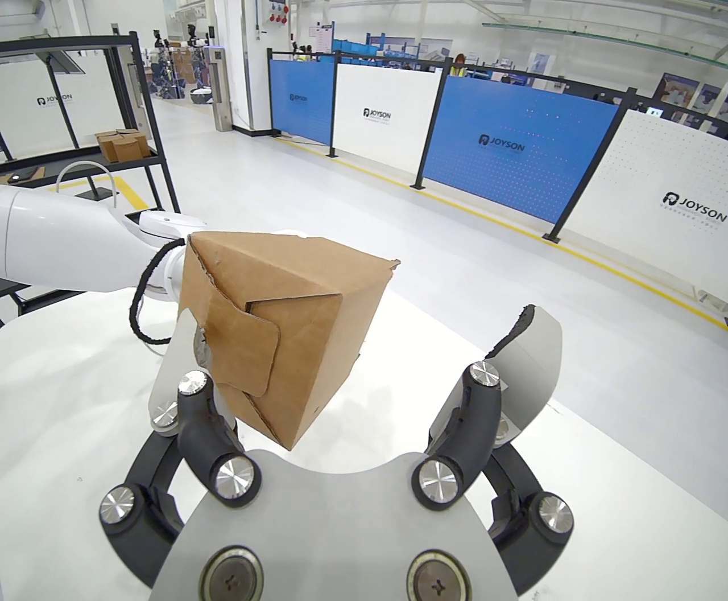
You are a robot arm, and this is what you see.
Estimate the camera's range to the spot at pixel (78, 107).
~254.4 cm.
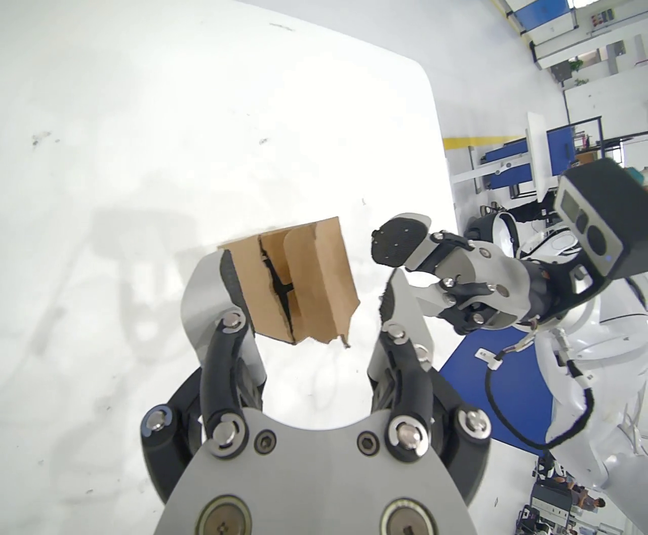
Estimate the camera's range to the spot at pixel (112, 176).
~17.3 cm.
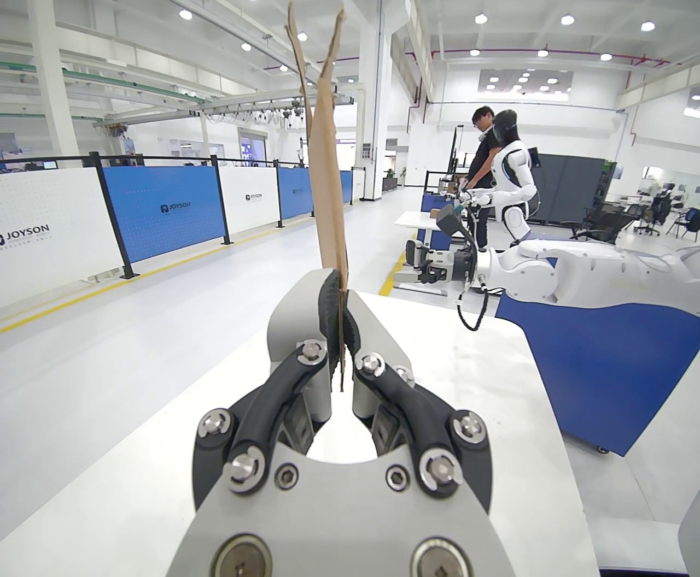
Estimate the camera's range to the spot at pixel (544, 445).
~36.6 cm.
